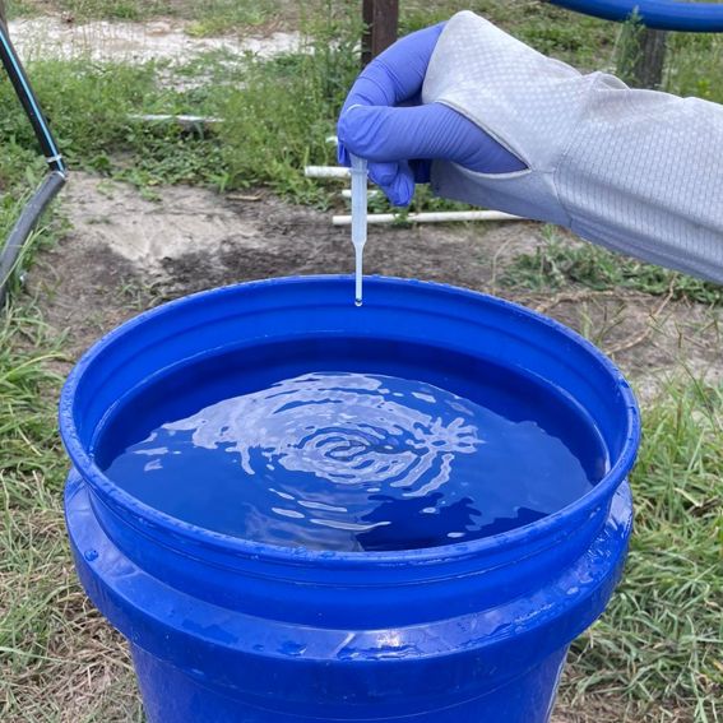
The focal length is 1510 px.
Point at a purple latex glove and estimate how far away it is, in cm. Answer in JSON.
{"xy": [411, 124], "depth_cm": 92.8}
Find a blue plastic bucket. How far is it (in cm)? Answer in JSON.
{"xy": [325, 598], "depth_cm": 76.6}
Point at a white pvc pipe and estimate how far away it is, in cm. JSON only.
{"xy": [431, 216], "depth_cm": 178.7}
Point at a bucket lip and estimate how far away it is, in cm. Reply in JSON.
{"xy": [324, 555], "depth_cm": 73.9}
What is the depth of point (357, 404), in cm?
101.3
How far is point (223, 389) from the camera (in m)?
1.019
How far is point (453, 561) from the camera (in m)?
0.749
